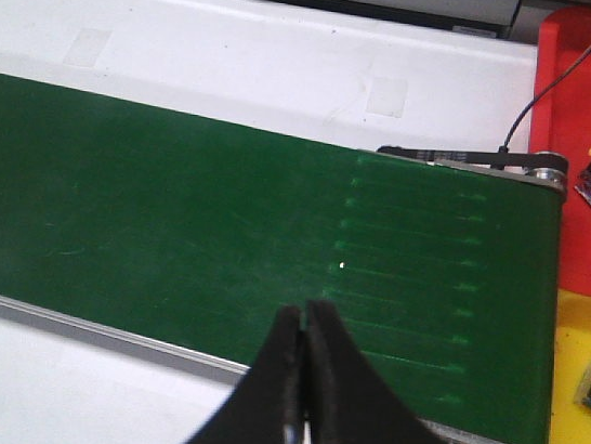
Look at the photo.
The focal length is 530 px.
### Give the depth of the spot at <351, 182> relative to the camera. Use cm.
About 32.5 centimeters

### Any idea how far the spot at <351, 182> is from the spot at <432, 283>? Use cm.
About 7.7 centimeters

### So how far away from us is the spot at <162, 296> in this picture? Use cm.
About 29.9 centimeters

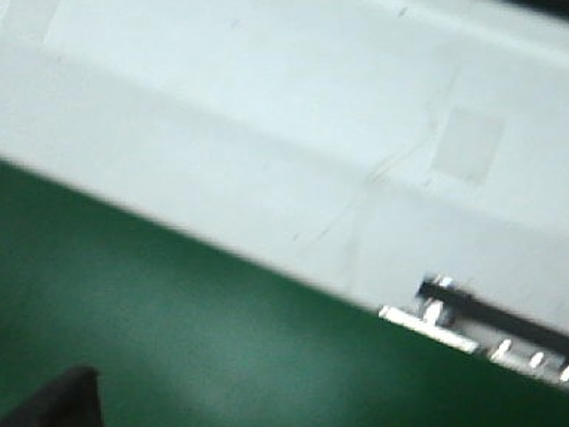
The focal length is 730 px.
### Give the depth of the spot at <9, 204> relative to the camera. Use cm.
About 35.8 centimeters

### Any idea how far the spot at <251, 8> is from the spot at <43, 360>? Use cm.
About 22.6 centimeters

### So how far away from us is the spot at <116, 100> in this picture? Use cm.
About 43.4 centimeters

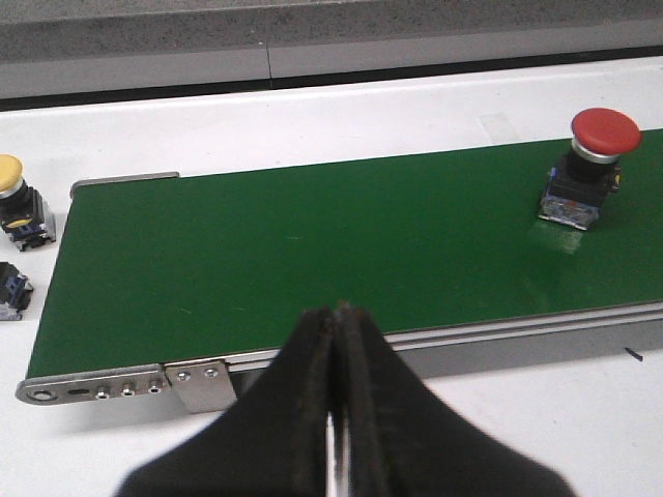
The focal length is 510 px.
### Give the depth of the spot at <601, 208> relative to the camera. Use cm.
About 32.7 centimeters

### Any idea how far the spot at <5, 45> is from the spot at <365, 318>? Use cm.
About 53.1 centimeters

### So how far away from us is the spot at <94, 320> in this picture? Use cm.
About 30.3 centimeters

